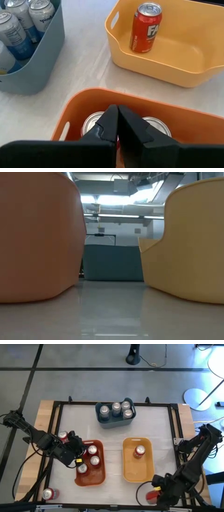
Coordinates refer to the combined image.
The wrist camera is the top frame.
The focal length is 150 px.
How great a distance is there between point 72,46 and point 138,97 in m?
0.314

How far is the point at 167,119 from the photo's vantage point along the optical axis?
0.281m

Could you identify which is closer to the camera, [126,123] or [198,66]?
[126,123]

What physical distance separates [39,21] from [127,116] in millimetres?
400

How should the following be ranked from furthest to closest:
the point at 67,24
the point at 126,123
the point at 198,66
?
the point at 67,24 → the point at 198,66 → the point at 126,123

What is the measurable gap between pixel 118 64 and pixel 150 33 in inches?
4.32

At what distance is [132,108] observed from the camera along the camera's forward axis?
272mm

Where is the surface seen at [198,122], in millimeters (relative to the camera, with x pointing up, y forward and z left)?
(-66, 267, -145)

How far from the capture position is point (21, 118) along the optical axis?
34.6 cm

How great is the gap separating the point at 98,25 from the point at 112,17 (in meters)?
0.162

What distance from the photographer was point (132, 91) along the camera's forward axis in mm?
399

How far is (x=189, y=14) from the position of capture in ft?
1.358

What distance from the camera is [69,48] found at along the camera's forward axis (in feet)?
1.534

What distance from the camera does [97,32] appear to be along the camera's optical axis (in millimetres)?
510

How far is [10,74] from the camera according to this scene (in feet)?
0.879

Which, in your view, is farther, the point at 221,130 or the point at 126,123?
the point at 221,130

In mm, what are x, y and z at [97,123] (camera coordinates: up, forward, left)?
(-20, 75, 7)
